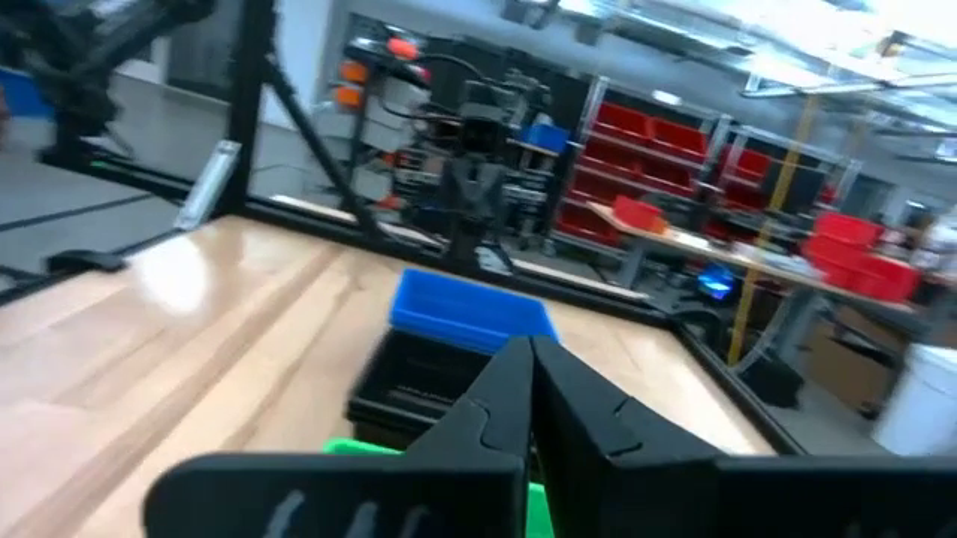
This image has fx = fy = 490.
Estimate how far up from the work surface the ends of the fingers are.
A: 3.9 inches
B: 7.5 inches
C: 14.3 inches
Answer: B
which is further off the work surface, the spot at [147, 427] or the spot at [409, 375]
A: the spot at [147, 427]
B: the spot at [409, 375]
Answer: B
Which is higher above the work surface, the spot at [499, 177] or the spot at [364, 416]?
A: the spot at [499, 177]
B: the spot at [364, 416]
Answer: A
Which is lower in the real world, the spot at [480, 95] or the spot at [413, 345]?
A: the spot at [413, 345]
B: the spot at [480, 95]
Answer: A
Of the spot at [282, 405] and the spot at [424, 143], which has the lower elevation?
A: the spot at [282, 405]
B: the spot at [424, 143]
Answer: A
